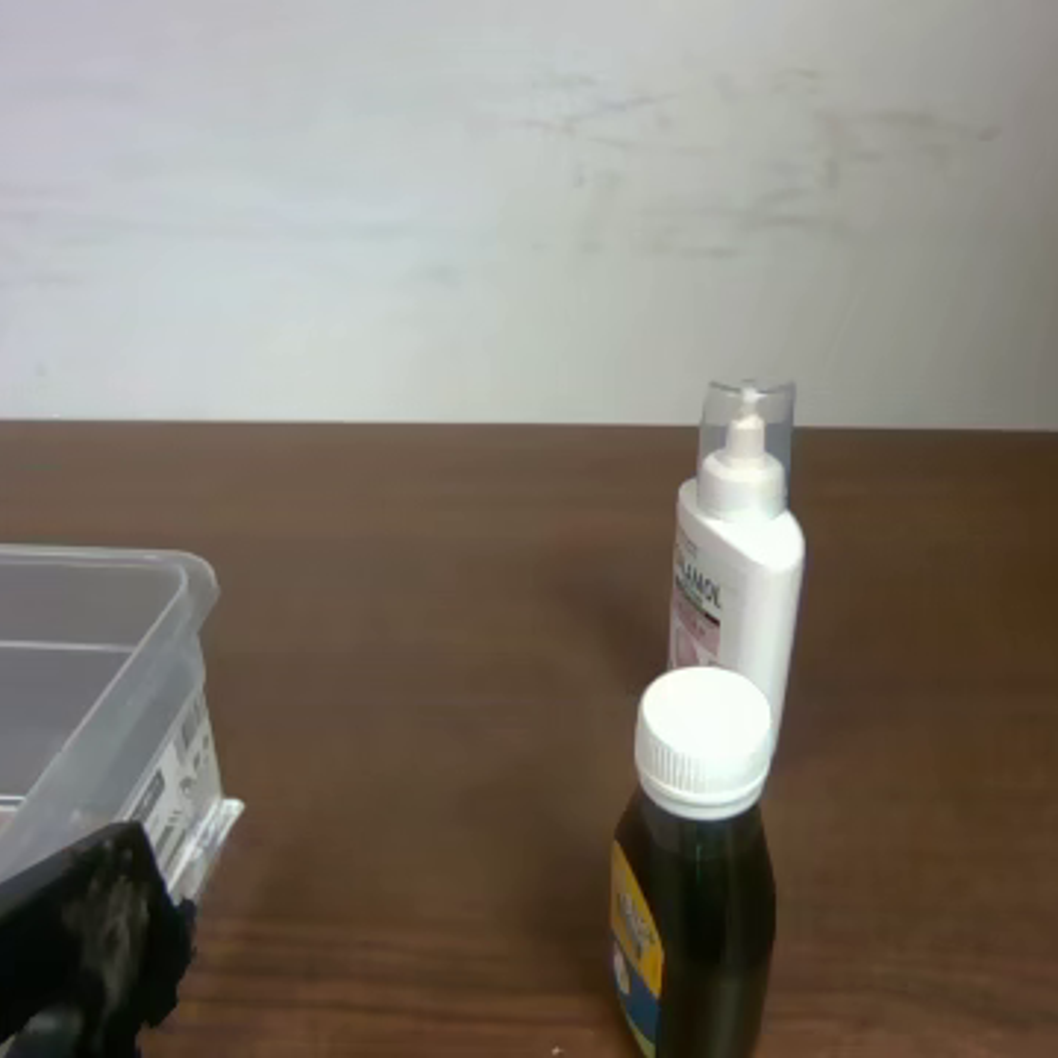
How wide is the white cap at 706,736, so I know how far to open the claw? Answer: 3 centimeters
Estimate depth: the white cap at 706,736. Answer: 20 centimeters
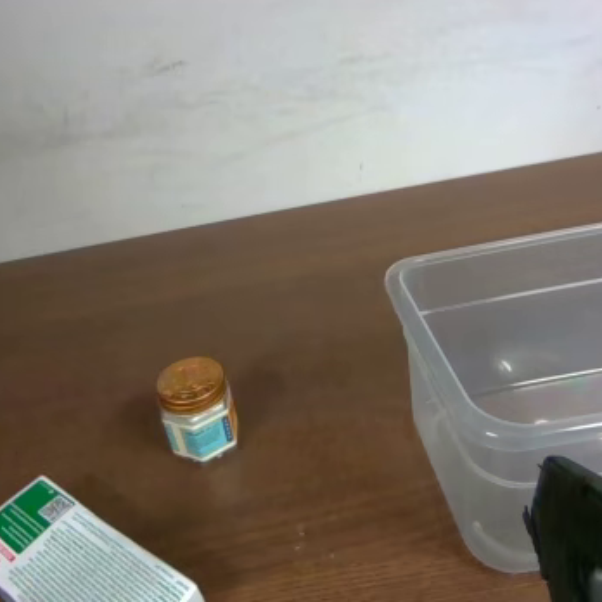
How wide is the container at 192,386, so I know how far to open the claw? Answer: 4 centimeters
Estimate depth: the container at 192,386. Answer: 31 centimeters
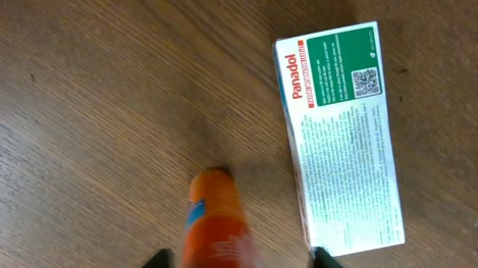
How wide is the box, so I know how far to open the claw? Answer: 5 centimeters
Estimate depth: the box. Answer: 16 centimeters
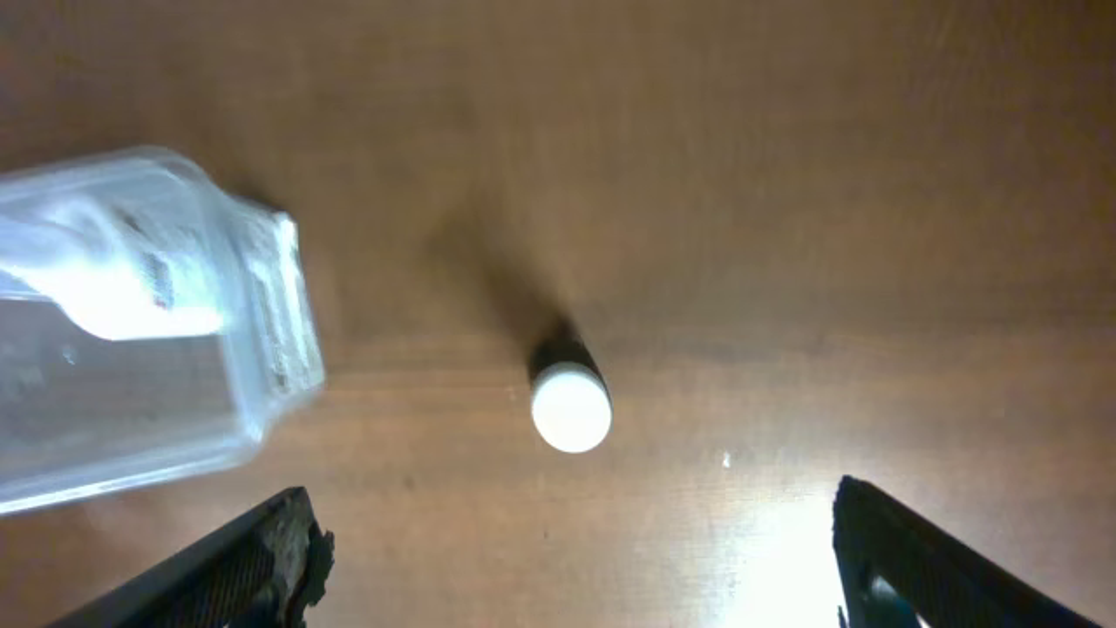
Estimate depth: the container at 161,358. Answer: 33 centimeters
